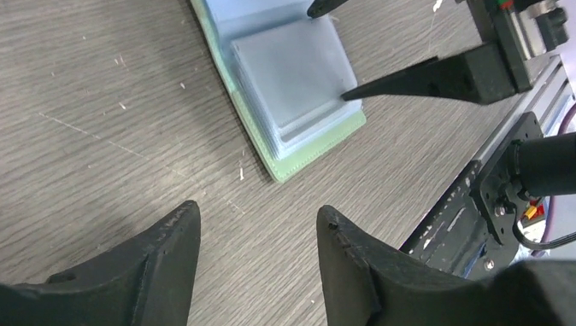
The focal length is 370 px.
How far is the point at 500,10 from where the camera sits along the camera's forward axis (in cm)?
14.5

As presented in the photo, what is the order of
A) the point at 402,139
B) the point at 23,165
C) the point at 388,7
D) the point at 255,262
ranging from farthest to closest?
1. the point at 388,7
2. the point at 402,139
3. the point at 255,262
4. the point at 23,165

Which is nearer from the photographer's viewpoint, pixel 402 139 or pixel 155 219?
pixel 155 219

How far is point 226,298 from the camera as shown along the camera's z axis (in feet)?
0.620

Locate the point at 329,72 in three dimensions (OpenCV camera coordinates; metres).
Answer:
(0.027, -0.060, 0.246)

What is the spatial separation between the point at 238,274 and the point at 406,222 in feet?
0.516

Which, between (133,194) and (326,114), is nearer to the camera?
(133,194)

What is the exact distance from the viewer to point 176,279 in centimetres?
10.2

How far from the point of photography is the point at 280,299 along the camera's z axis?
0.210m

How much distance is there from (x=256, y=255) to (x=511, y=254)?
307mm

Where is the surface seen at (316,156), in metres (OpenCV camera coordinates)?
(0.018, -0.004, 0.237)

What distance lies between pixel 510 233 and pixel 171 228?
0.384 metres

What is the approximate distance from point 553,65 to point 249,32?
1.895ft

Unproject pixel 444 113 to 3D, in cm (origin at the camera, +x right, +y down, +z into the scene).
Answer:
(14.9, -4.7, 36.2)

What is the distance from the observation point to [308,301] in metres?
0.222

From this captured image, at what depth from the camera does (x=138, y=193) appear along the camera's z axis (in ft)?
0.557

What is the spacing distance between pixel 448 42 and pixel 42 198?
388 mm

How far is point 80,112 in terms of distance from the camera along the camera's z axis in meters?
0.159

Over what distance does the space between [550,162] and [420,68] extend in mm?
284

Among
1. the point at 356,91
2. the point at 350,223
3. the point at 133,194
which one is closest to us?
the point at 350,223

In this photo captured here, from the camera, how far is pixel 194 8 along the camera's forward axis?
20.3 cm

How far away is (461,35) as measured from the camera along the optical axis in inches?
16.23
